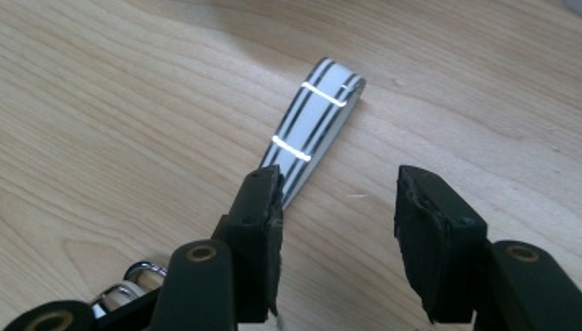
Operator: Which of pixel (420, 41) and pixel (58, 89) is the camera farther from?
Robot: Pixel (58, 89).
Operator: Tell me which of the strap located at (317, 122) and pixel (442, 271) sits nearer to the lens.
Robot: Pixel (442, 271).
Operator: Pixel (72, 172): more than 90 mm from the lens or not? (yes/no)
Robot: Yes.
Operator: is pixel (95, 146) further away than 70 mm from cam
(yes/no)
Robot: Yes.
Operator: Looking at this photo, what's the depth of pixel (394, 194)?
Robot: 136 mm.
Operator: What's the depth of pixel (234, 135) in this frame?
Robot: 152 mm.
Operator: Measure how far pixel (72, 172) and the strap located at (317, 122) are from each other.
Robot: 116 mm.
